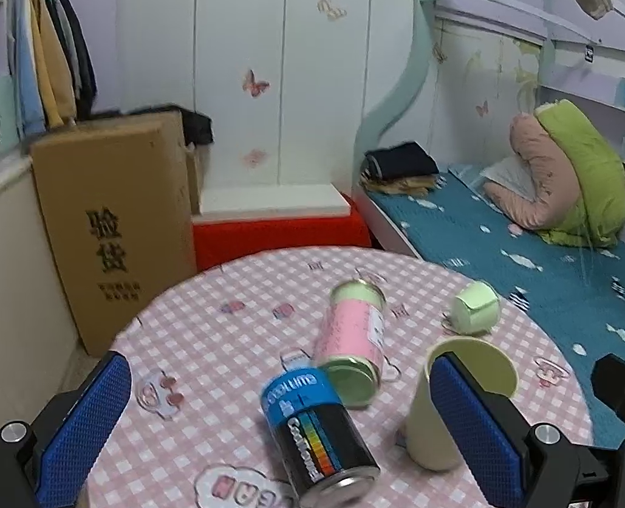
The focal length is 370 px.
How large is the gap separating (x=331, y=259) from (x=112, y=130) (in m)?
0.795

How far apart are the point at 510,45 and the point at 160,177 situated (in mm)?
1958

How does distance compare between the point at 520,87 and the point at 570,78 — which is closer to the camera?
the point at 570,78

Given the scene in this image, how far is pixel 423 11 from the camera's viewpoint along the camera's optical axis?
4.918ft

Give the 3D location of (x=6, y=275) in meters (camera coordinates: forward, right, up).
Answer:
(0.768, -0.821, -0.061)

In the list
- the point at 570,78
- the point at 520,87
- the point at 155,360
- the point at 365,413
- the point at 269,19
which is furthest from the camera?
the point at 520,87

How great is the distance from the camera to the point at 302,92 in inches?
65.13

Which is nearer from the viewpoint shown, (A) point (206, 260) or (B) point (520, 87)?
(A) point (206, 260)

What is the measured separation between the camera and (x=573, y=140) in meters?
1.286

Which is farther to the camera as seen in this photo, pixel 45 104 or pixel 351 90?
pixel 351 90

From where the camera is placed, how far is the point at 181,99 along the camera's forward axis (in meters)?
1.547

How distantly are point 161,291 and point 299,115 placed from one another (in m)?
1.046

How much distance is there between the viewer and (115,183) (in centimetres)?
96.7

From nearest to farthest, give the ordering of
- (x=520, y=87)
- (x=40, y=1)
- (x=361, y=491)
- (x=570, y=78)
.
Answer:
(x=361, y=491) → (x=40, y=1) → (x=570, y=78) → (x=520, y=87)

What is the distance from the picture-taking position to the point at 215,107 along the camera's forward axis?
160.3 centimetres

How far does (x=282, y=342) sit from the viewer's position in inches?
17.12

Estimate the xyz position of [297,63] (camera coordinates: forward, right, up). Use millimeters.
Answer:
(1579, -55, 878)

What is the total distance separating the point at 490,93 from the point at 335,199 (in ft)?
3.650

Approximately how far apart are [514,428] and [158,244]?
1.157m

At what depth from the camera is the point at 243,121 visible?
5.467 feet

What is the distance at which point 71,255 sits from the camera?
41.53 inches

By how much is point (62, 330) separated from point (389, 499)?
1259mm

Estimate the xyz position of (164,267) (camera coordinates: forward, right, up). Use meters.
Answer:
(1.145, -0.476, -0.043)
